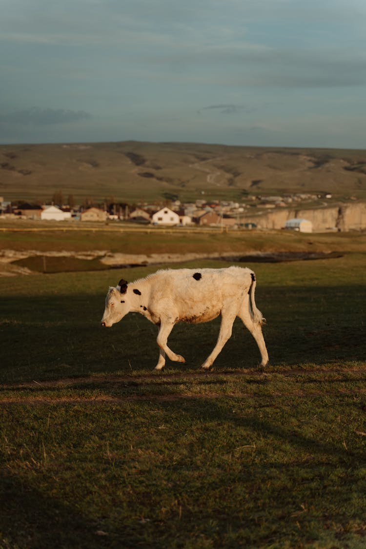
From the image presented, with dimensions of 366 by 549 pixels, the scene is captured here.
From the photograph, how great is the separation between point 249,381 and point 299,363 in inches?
138

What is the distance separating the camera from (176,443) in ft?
33.7

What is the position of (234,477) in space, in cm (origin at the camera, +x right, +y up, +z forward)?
(76, -298, 905)

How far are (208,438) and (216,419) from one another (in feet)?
3.38

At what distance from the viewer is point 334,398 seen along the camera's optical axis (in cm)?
1291

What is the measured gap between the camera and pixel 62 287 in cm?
5241

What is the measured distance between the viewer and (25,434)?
10914mm

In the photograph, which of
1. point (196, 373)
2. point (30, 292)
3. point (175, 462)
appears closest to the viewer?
point (175, 462)

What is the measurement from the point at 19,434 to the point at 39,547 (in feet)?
12.5

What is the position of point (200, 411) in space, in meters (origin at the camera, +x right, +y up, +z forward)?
(0.34, -2.68, 12.08)

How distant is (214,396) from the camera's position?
43.2ft

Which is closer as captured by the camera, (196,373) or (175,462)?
(175,462)

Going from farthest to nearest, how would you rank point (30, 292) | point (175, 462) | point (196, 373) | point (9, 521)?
point (30, 292) > point (196, 373) > point (175, 462) > point (9, 521)

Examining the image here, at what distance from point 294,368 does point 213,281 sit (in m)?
3.23

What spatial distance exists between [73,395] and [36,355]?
40.4 feet

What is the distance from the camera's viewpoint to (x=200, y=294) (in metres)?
17.1

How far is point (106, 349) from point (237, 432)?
15255 mm

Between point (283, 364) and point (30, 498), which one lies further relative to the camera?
point (283, 364)

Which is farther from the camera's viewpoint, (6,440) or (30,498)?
(6,440)

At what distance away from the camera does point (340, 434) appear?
1077cm

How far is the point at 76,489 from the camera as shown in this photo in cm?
862

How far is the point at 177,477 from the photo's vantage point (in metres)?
9.02

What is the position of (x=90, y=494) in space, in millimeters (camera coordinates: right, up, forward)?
(-1276, -3036, 8500)
